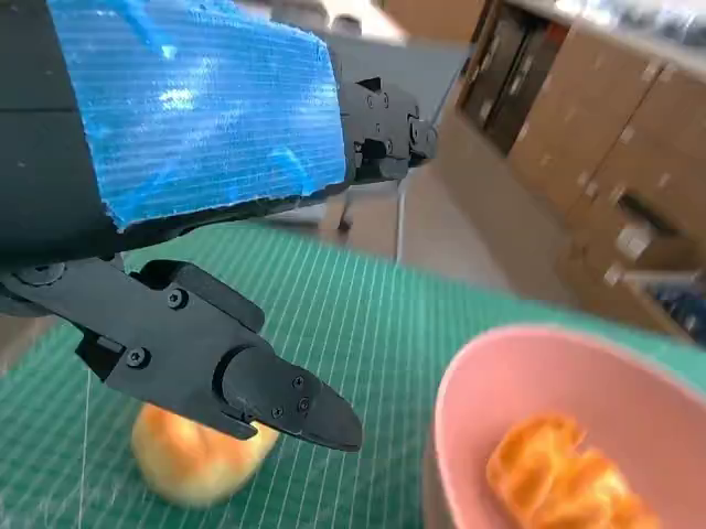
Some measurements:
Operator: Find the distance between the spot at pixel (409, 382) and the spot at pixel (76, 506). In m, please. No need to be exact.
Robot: 0.2 metres.
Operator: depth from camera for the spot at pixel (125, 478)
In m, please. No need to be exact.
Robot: 0.2 metres.
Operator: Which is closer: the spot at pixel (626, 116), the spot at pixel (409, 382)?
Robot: The spot at pixel (409, 382).
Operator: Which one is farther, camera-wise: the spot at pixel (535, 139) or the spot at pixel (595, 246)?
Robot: The spot at pixel (535, 139).
